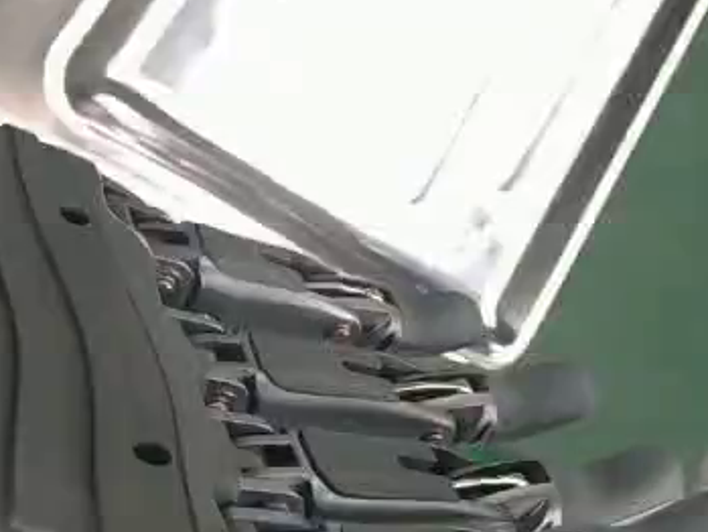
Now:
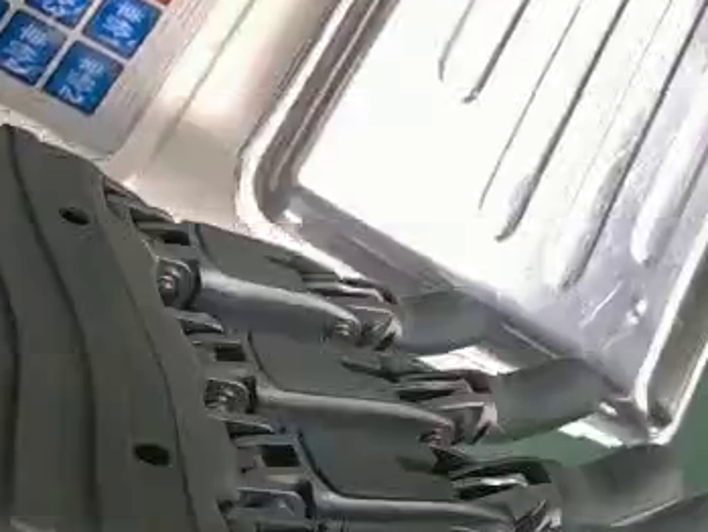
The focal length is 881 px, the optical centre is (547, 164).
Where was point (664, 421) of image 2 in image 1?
[508, 338]
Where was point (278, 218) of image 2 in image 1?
[90, 110]
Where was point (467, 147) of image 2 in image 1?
[307, 56]
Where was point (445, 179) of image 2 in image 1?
[281, 86]
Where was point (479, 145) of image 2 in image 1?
[320, 55]
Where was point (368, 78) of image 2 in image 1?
out of view
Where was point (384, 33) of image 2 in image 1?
out of view
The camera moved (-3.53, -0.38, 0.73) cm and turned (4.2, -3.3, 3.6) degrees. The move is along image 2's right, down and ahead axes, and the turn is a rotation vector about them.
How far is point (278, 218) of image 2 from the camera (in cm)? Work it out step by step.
In image 1: (90, 110)
Lens distortion: small
Without the rotation = (90, 110) rotated by (-4.2, 3.3, -3.6) degrees = (152, 202)
Parallax in x = 152 - 278 = -126 px
Pixels from centre = 152 - 547 = -395 px
Depth = (focal length · move right - pixels from centre · move ahead) / parallax = (881 · (-3.53) - (-395) · 0.73) / (-126) = (-3109.93 - (-288.35)) / (-126) = -2821.58 / (-126) = 22.4 cm
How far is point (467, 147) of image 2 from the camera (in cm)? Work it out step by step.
In image 1: (307, 56)
Lens distortion: small
Without the rotation = (307, 56) rotated by (-4.2, 3.3, -3.6) degrees = (358, 135)
Parallax in x = 358 - 467 = -109 px
Pixels from centre = 358 - 547 = -189 px
Depth = (focal length · move right - pixels from centre · move ahead) / parallax = (881 · (-3.53) - (-189) · 0.73) / (-109) = (-3109.93 - (-137.97)) / (-109) = -2971.96 / (-109) = 27.3 cm
